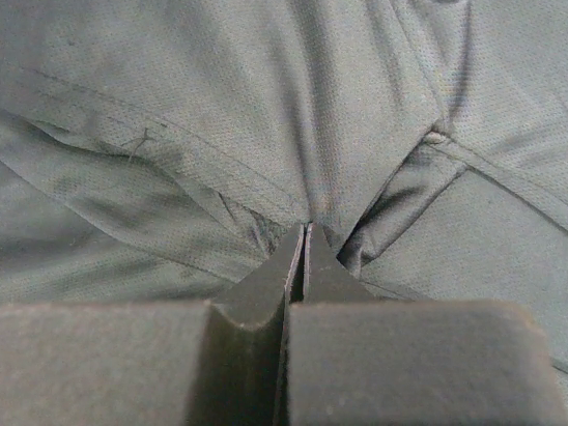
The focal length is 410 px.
(1) Along the approach vector, what's the offset from the TCP to the cloth located at (426, 93)? Answer in centimetres.
Solution: about 5 cm
(2) can u tell if the cloth located at (426, 93) is left or right of gripper
Solution: right
